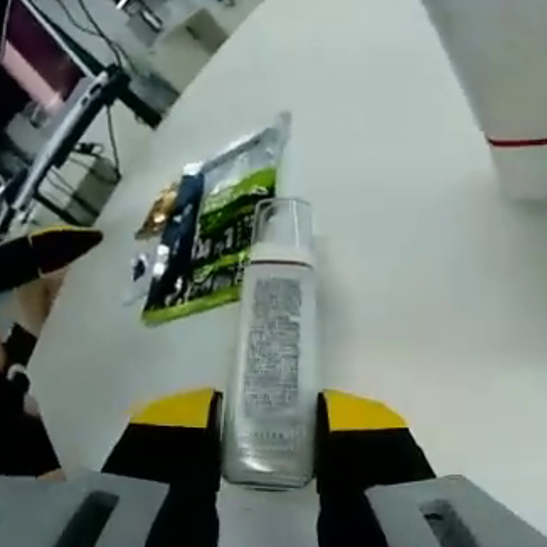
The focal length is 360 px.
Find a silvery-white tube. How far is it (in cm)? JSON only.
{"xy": [271, 401], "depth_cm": 9.6}
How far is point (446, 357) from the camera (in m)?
0.104
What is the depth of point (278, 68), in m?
0.360
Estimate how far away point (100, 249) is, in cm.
40.9
